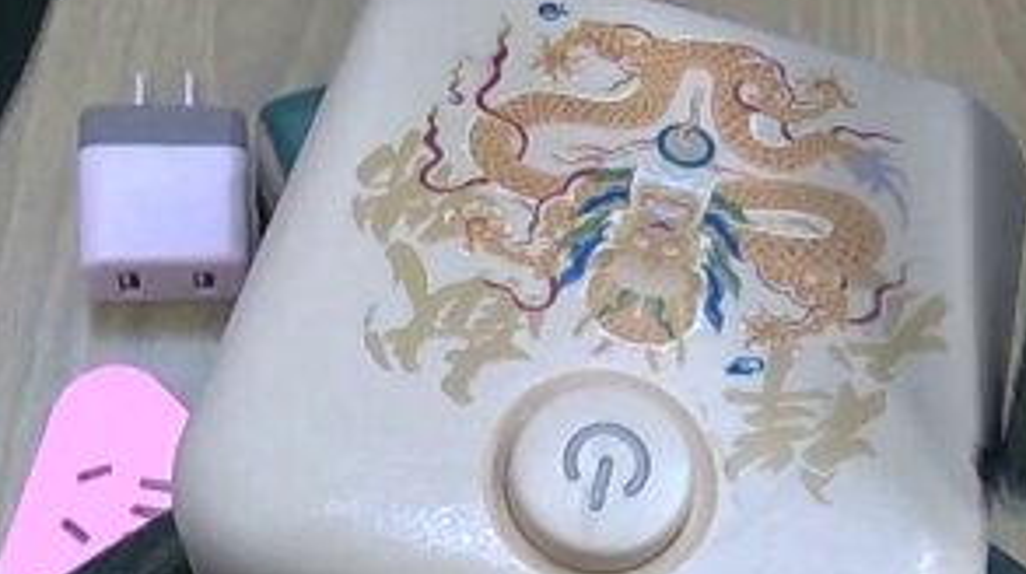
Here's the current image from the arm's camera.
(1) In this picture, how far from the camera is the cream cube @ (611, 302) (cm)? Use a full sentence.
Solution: Along the camera's viewing axis, the cream cube @ (611, 302) is 9.9 centimeters out.
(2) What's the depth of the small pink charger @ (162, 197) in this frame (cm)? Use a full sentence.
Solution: Along the camera's viewing axis, the small pink charger @ (162, 197) is 33.5 centimeters out.
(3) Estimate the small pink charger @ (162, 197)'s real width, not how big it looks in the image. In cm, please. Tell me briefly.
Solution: Width-wise, the small pink charger @ (162, 197) comes in at 4.1 centimeters.
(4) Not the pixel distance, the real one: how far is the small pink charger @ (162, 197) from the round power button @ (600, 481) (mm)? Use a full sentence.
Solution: The vector from the small pink charger @ (162, 197) to the round power button @ (600, 481) has a length of 271 millimeters.
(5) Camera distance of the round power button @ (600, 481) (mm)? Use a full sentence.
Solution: The z-distance from the camera to the round power button @ (600, 481) is 92 millimeters.
